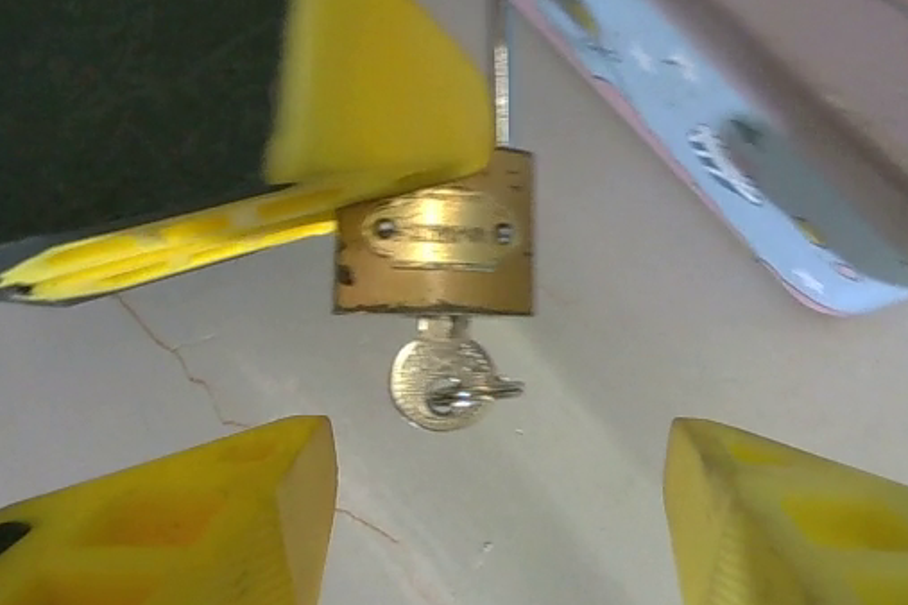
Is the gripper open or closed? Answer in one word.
Open
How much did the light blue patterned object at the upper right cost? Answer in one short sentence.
The photo doesn't show its price, so I can't tell.
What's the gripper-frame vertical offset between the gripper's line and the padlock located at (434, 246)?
up by 2.3 cm
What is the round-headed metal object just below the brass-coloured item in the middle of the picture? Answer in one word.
Key
